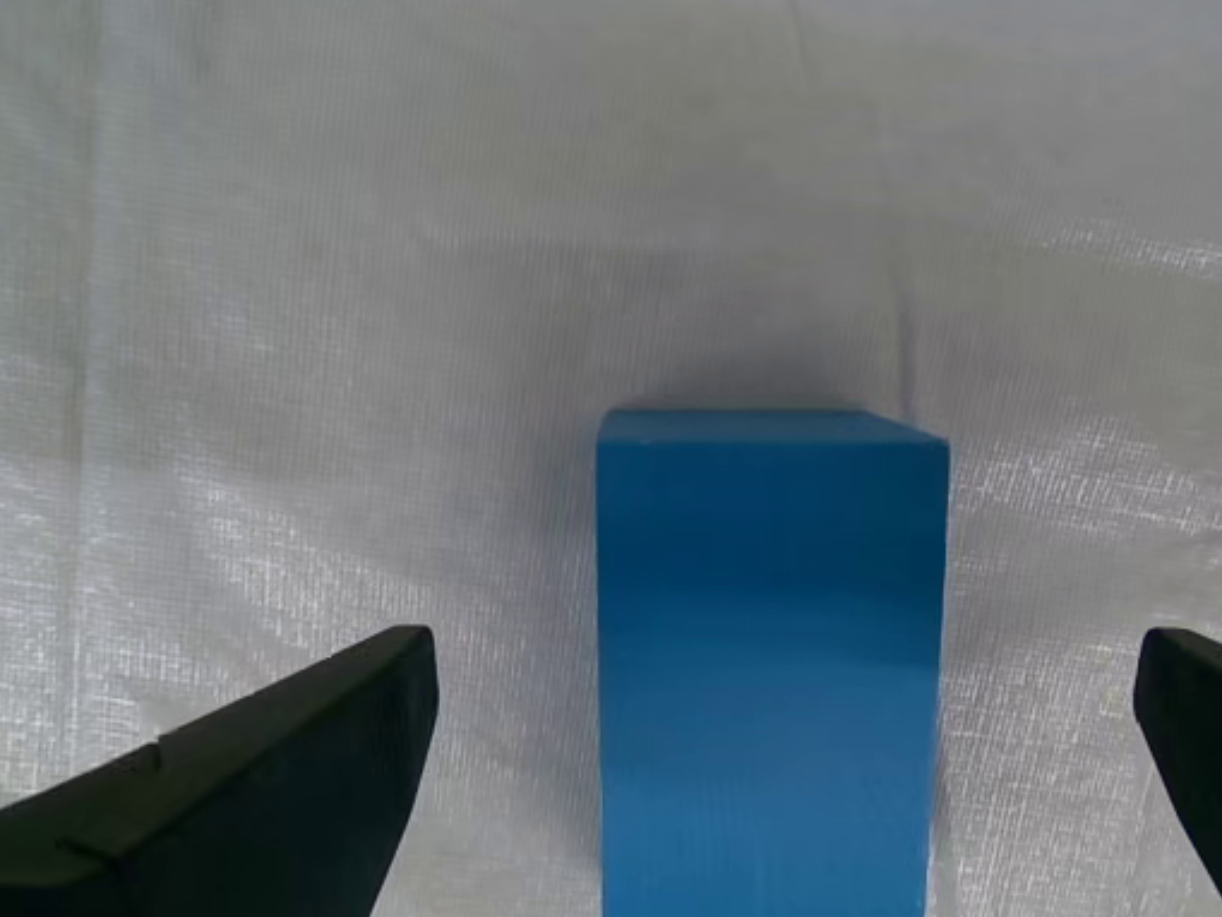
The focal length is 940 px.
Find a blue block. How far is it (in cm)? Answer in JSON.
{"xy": [769, 541], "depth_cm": 10.6}
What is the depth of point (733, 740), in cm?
11.0
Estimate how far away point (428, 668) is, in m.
0.10
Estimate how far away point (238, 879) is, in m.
0.07
